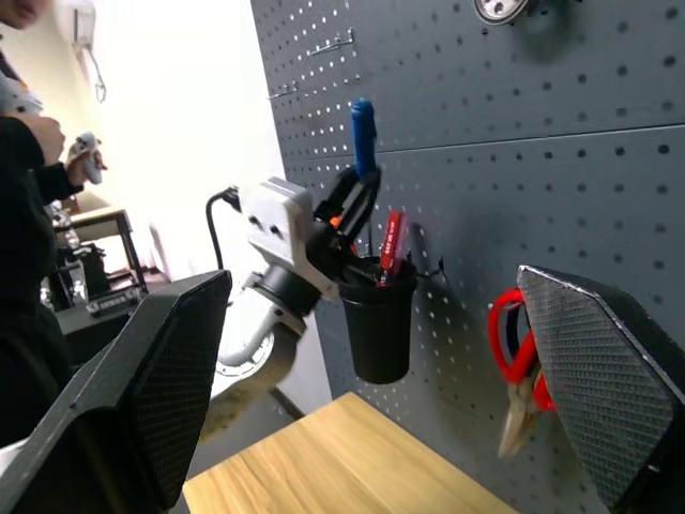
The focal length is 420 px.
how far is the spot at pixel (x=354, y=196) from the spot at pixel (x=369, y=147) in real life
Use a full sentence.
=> As the crow flies, the spot at pixel (x=369, y=147) to the spot at pixel (x=354, y=196) is 1.7in.
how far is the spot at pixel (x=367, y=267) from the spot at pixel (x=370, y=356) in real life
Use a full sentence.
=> As the crow flies, the spot at pixel (x=370, y=356) to the spot at pixel (x=367, y=267) is 3.9in.
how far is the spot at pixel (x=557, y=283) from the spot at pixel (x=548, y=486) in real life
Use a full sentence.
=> As the crow flies, the spot at pixel (x=548, y=486) to the spot at pixel (x=557, y=283) is 16.8in.
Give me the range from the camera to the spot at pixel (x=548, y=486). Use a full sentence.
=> In this image, the depth of the spot at pixel (x=548, y=486) is roughly 16.3in.
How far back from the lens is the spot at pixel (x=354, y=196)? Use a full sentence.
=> Along the camera's viewing axis, the spot at pixel (x=354, y=196) is 13.9in out.
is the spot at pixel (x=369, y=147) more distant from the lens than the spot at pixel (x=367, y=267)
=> No.
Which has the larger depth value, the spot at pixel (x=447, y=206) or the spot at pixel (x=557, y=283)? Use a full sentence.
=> From the camera's viewpoint, the farther of the spot at pixel (x=447, y=206) and the spot at pixel (x=557, y=283) is the spot at pixel (x=447, y=206).
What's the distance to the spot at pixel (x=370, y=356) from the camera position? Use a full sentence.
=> Measured from the camera, the spot at pixel (x=370, y=356) is 16.9in away.
